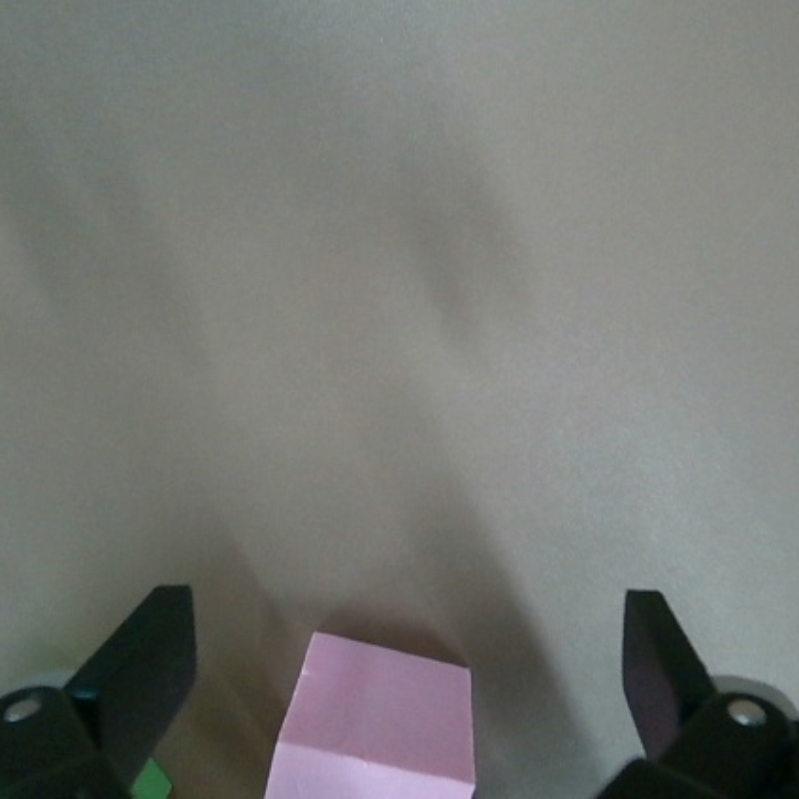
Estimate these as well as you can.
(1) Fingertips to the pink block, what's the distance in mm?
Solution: roughly 95 millimetres
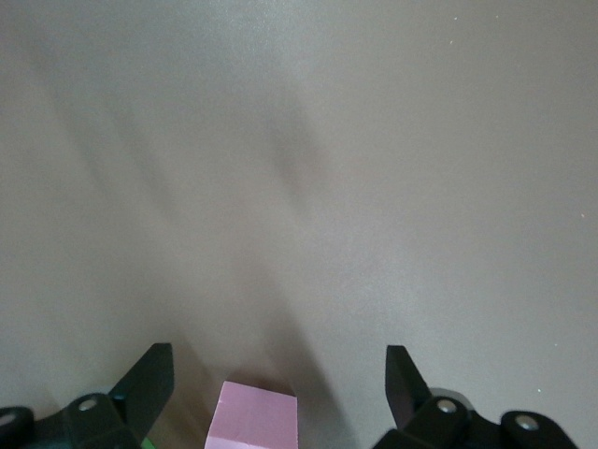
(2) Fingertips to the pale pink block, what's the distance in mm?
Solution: roughly 127 millimetres
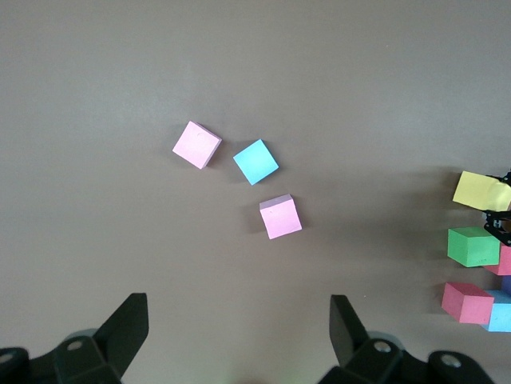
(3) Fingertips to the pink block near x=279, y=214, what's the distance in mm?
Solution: roughly 408 millimetres
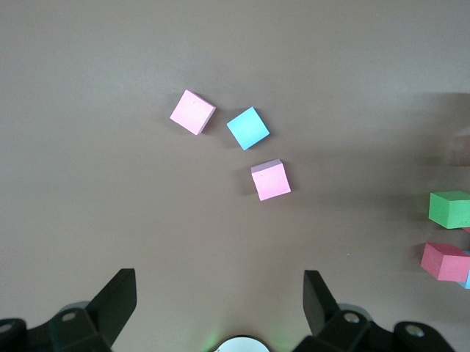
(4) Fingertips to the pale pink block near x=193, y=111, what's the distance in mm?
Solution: roughly 422 millimetres
